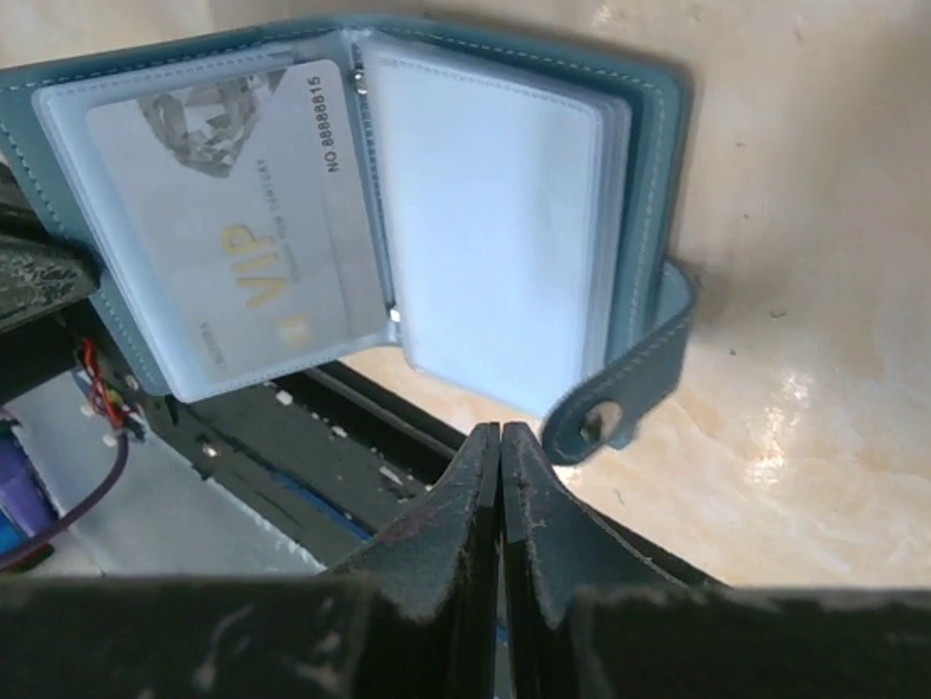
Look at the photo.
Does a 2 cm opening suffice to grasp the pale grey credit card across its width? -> No
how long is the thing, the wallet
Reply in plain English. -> 15.1 cm end to end.
